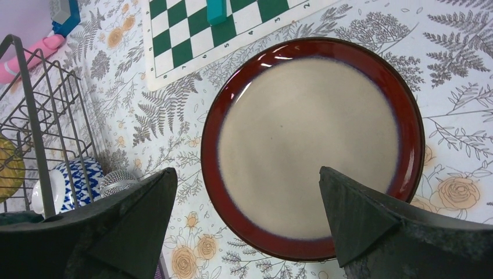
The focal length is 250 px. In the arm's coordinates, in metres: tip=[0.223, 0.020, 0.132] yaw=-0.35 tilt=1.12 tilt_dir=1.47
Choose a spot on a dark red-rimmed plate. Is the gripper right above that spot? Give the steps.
Dark red-rimmed plate: at (293, 249)
Spot straight below the gripper: (297, 178)
Gap right in the picture ≈ -0.002 m
Gap up in the picture ≈ -0.061 m
Picture right, in the arm's axes = (cos(yaw), sin(yaw)) = (cos(-0.35), sin(-0.35)) = (0.939, -0.343)
Picture up, in the arm's axes = (-sin(yaw), cos(yaw)) = (0.343, 0.939)
Move = gap right · picture right + gap up · picture up = -0.002 · (0.939, -0.343) + (-0.061) · (0.343, 0.939) = (-0.023, -0.057) m
Goal = tip + move = (0.223, 0.020) + (-0.023, -0.057) = (0.200, -0.037) m
Distance to move = √((-0.023)² + (-0.057)²) = 0.061 m
Lined up (within 0.02 m)? 0.061 ≥ 0.02, so no
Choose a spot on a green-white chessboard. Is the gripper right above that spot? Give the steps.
Green-white chessboard: at (185, 43)
Spot straight below the gripper: (297, 178)
Gap right in the picture ≈ -0.171 m
Gap up in the picture ≈ 0.203 m
Picture right, in the arm's axes = (cos(yaw), sin(yaw)) = (cos(-0.35), sin(-0.35)) = (0.939, -0.343)
Picture up, in the arm's axes = (-sin(yaw), cos(yaw)) = (0.343, 0.939)
Move = gap right · picture right + gap up · picture up = -0.171 · (0.939, -0.343) + 0.203 · (0.343, 0.939) = (-0.091, 0.249) m
Goal = tip + move = (0.223, 0.020) + (-0.091, 0.249) = (0.132, 0.269) m
Distance to move = √((-0.091)² + 0.249²) = 0.265 m
Lined up (within 0.02 m)? 0.265 ≥ 0.02, so no
